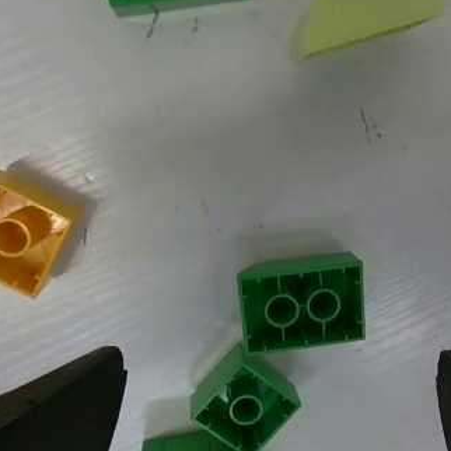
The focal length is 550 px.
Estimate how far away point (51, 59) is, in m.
0.19
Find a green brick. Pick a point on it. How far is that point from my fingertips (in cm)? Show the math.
Where the fingertips would meet: pixel (277, 362), depth ≈ 14.9 cm
Green brick: pixel (245, 399), depth ≈ 22.4 cm
Ahead = object depth - fingertip depth = 22.4 - 14.9 = 7.5 cm
Right of the fingertips ≈ -1.6 cm
Down from the fingertips ≈ 2.5 cm
Distance = sqrt(ahead^2 + right^2 + down^2) = sqrt(7.5^2 + (-1.6)^2 + 2.5^2) = 8.1 cm
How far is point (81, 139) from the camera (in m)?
0.20
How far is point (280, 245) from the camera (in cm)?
22.2
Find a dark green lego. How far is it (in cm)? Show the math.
Location: (301, 303)
Opposite edges: (241, 310), (362, 295)
Span in the image = sqrt((362 - 241)^2 + (310 - 295)^2) = 122 px
Actual span ≈ 4.6 cm
Depth = focal length * actual span / span in the image = 550 * 4.6 / 122 = 20.7 cm
